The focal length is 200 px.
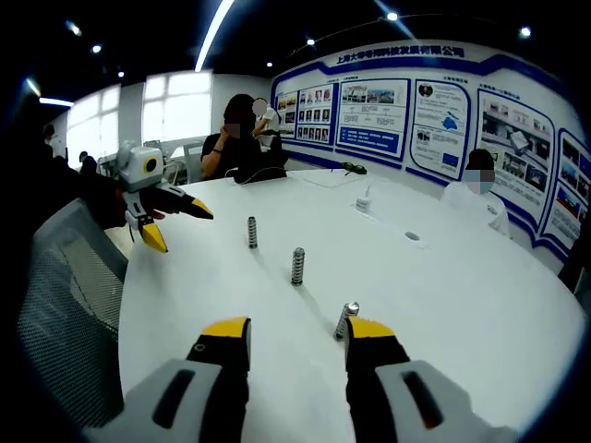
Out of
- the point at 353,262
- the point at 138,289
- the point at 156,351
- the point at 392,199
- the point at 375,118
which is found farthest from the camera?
the point at 375,118

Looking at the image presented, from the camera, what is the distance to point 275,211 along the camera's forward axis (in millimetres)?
490

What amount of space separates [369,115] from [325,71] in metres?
1.31

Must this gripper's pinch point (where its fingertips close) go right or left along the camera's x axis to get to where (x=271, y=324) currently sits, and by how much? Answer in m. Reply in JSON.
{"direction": "left", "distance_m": 0.035}

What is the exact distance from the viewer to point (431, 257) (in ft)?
1.13

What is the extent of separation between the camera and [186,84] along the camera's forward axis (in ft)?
9.45

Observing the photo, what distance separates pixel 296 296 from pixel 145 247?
12.40 inches

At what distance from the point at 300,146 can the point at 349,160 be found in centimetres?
131.1

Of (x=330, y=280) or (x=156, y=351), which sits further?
(x=330, y=280)

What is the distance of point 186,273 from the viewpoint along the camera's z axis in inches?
10.29

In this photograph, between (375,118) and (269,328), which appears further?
(375,118)

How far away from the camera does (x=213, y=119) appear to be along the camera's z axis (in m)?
3.67

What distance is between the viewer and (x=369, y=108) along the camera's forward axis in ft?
6.83

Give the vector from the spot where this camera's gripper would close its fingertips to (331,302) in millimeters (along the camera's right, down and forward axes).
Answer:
(39, 37, 116)

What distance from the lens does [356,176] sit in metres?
0.98

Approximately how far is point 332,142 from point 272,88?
267.3cm

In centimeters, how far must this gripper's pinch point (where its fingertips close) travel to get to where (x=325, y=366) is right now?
8.9

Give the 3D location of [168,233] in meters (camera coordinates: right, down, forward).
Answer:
(-0.286, 0.011, 0.359)

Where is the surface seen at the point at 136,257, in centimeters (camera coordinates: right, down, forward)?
(-30.9, 5.6, 27.2)

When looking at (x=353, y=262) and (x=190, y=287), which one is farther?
(x=353, y=262)

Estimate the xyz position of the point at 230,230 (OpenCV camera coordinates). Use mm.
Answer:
(-143, 5, 391)

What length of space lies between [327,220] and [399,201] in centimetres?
38.0

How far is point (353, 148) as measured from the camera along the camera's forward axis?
2540 mm

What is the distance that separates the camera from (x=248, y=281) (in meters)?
0.27

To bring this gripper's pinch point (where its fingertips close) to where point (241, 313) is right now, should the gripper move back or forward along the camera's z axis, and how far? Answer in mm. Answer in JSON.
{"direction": "forward", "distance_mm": 89}

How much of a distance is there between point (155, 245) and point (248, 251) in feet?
0.54

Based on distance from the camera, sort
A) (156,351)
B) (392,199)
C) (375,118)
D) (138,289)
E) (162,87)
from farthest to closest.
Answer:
(162,87) > (375,118) > (392,199) > (138,289) > (156,351)
